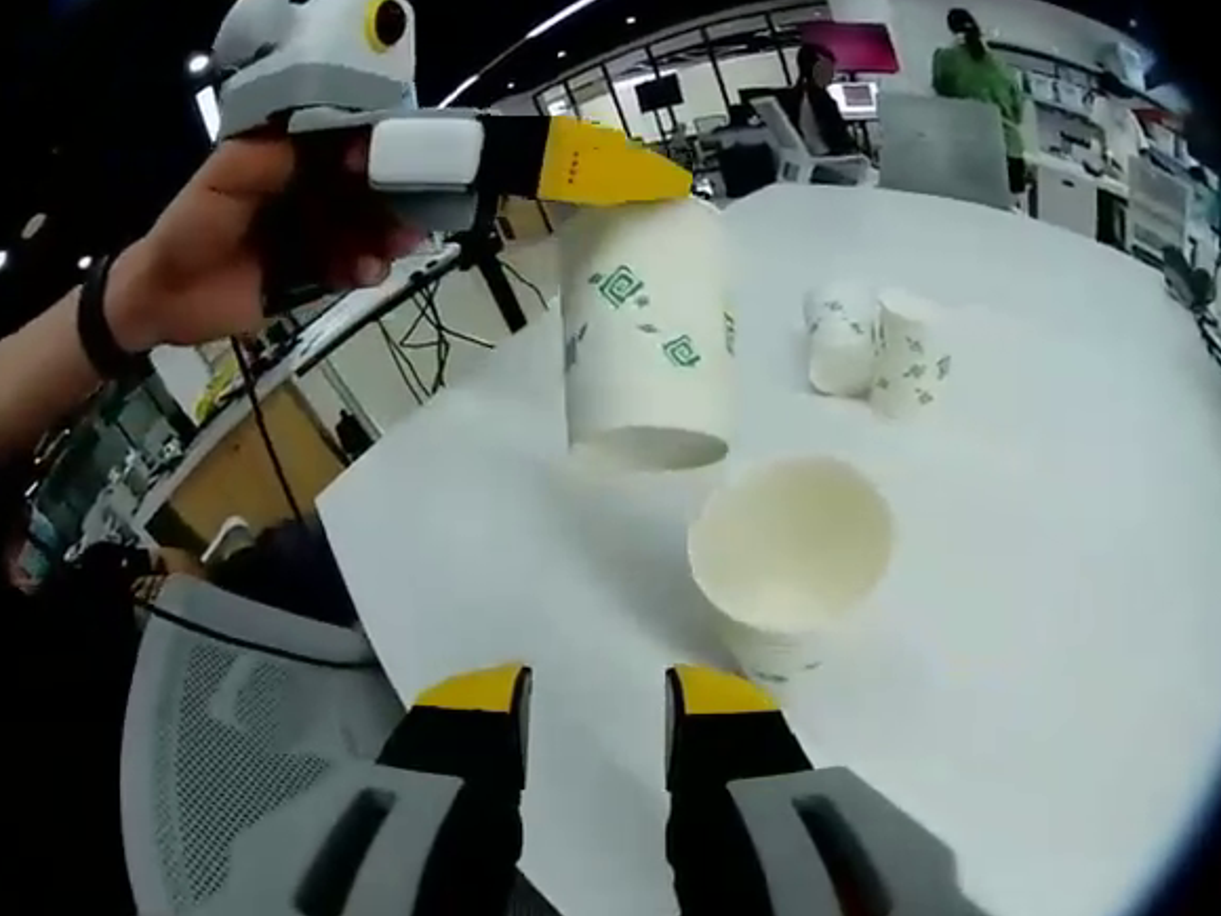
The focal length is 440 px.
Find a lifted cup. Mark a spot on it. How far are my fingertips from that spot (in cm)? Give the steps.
Where the fingertips would meet: at (632, 631), depth ≈ 12.8 cm
Lifted cup: at (649, 361), depth ≈ 12.4 cm
Forward = object depth − fingertip depth = 12.4 − 12.8 = -0.4 cm
Right of the fingertips ≈ 0.4 cm
Down from the fingertips ≈ -8.1 cm
Total distance = √(forward² + right² + down²) = √((-0.4)² + 0.4² + (-8.1)²) = 8.1 cm
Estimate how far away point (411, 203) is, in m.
0.12
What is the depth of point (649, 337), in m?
0.12
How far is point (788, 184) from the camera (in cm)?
90.4
